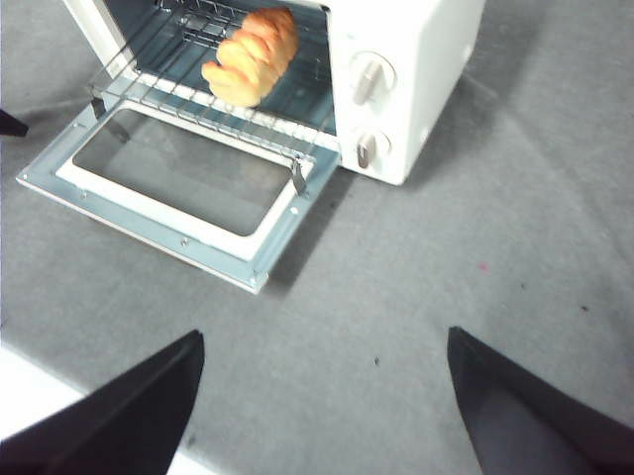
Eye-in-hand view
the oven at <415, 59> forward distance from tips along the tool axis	224 millimeters
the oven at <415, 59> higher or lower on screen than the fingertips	higher
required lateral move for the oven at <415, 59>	right
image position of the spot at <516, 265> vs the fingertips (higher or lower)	higher
